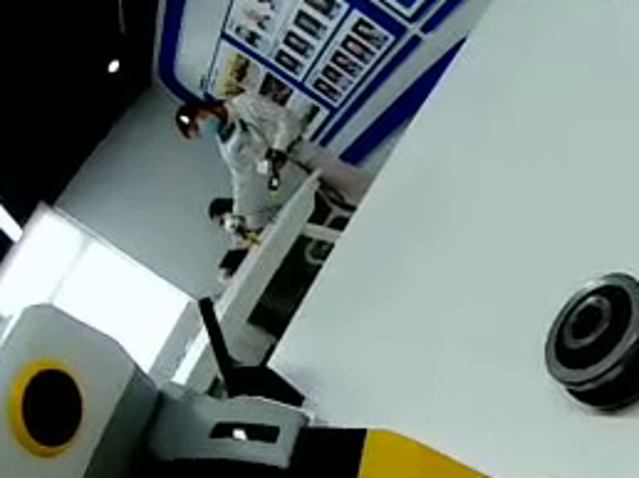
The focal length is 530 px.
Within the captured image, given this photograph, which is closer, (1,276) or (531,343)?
(531,343)

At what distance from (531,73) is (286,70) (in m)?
3.266

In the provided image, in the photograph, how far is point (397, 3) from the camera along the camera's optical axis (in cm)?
260.1

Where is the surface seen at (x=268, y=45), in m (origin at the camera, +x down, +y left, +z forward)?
(-1.309, 0.373, 3.379)

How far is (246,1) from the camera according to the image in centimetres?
309.4

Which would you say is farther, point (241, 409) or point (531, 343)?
point (531, 343)

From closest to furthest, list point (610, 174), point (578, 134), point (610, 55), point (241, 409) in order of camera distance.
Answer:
1. point (241, 409)
2. point (610, 174)
3. point (578, 134)
4. point (610, 55)

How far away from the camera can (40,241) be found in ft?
12.672

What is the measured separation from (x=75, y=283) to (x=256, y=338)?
1.732 meters

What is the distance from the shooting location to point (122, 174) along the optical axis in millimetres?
4177

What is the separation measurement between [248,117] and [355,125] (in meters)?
1.485

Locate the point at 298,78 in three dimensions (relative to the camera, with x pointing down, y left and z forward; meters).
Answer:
(-1.120, 0.170, 3.530)

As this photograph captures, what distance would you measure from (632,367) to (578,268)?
0.083 meters

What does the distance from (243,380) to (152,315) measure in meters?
3.715

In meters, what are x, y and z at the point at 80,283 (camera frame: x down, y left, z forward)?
(0.287, 1.907, 3.851)

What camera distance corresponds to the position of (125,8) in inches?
136.75

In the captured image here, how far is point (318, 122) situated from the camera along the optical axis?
12.619ft

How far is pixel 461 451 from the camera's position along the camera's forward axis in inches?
7.71

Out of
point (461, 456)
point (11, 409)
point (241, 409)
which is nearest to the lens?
point (11, 409)

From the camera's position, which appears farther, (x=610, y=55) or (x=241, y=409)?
(x=610, y=55)

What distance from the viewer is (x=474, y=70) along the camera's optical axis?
2.162 ft

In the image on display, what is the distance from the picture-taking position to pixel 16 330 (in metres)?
0.134

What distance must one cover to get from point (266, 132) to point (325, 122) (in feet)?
5.120
